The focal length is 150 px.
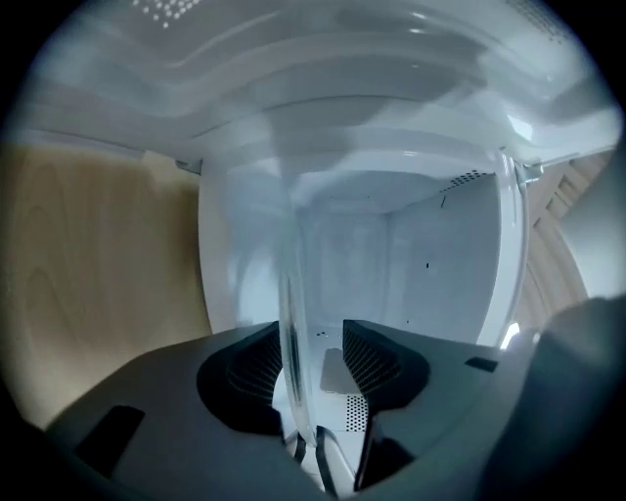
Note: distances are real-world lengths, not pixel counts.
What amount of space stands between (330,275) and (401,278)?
0.473ft

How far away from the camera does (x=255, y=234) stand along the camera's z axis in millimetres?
122

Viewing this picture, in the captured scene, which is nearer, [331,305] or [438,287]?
[438,287]

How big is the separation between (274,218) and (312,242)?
0.162 meters

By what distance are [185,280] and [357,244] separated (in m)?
0.291

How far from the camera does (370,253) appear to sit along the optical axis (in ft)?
1.001

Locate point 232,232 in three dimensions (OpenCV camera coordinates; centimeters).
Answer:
(-5.7, -1.2, 9.5)

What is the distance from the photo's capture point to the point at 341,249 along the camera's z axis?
1.017 ft

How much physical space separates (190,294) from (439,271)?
279mm

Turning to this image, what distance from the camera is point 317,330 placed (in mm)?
314

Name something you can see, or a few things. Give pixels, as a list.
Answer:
- turntable plate (290, 295)

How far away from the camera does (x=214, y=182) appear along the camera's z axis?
85 millimetres

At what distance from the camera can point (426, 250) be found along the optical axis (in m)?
0.186

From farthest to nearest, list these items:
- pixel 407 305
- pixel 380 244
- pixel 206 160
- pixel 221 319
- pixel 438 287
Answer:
pixel 380 244, pixel 407 305, pixel 438 287, pixel 221 319, pixel 206 160

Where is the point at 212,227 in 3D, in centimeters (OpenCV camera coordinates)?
(-6.9, -1.5, 8.9)

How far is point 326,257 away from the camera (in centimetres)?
31.3

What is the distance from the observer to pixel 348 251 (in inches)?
12.17

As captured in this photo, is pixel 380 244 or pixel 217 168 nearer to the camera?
pixel 217 168
